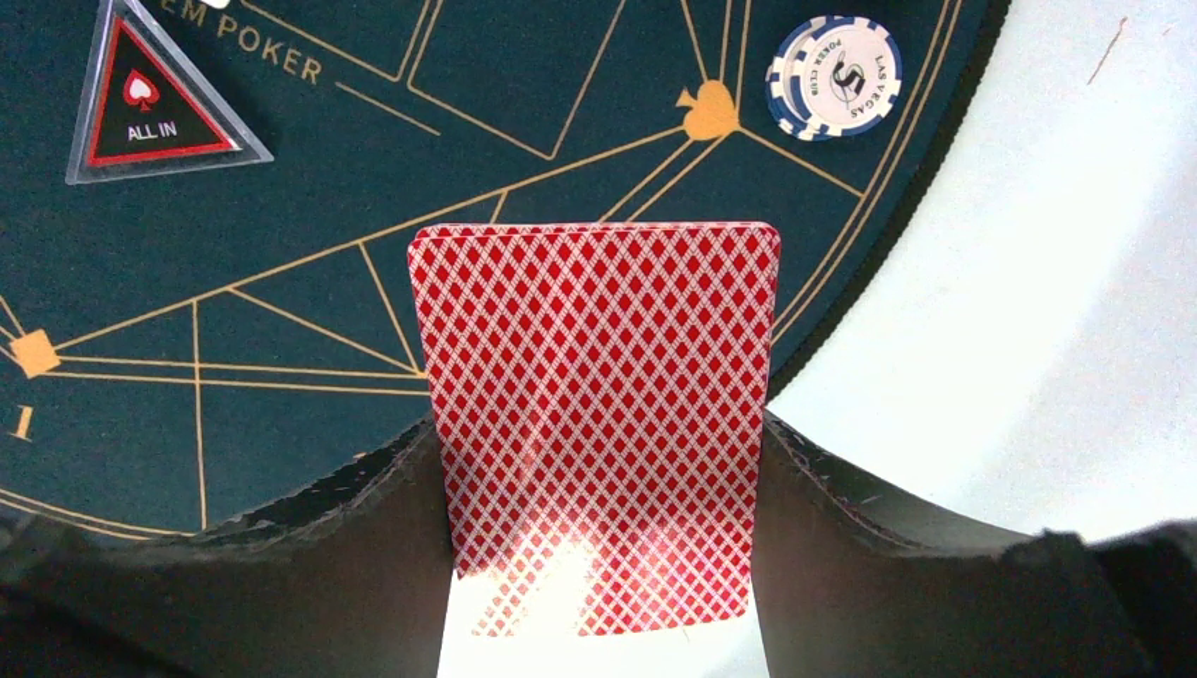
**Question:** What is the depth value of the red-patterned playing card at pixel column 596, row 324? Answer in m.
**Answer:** 0.107 metres.

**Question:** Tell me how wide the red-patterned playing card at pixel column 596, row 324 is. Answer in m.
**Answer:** 0.061 metres.

